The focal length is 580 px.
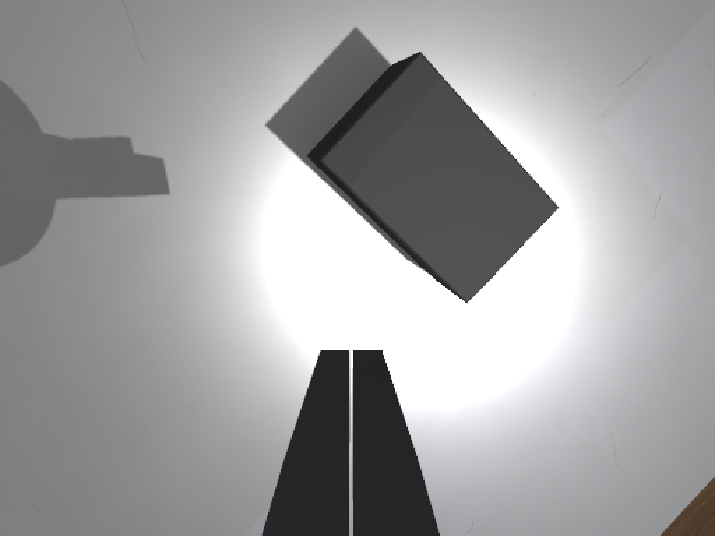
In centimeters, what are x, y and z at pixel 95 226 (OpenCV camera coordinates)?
(-12.3, -1.9, 27.2)

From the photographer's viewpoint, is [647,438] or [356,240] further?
[647,438]

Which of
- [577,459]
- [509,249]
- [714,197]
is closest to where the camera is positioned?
[509,249]

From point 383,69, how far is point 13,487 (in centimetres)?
27.9

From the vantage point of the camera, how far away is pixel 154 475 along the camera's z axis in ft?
1.00

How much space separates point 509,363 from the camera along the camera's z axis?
330 mm

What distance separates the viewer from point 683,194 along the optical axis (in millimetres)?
327

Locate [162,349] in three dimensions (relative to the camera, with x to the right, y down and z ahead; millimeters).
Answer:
(-98, 41, 291)

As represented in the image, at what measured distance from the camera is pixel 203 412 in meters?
0.30

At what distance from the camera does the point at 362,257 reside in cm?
30.0

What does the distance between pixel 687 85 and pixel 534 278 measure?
0.432ft

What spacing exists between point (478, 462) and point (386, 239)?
0.15 meters

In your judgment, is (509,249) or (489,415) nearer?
(509,249)

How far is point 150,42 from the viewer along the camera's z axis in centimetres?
25.9

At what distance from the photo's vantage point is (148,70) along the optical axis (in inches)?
10.30

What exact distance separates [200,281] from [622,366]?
0.25m

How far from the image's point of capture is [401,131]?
23.7 cm
